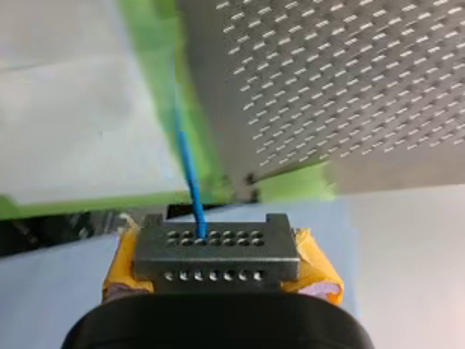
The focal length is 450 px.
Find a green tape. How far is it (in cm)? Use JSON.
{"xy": [299, 185], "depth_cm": 47.4}
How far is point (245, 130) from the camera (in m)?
0.437
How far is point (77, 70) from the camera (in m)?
0.405
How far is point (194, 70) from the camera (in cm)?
38.7
